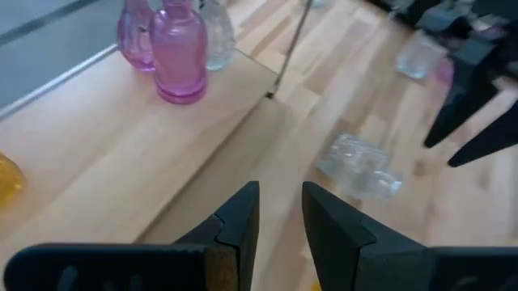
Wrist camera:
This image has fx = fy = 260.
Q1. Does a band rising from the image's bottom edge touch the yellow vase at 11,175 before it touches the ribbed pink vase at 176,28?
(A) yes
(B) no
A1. A

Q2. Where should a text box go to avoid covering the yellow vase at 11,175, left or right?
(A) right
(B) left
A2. A

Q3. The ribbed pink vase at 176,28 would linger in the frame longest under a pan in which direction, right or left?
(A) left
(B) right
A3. A

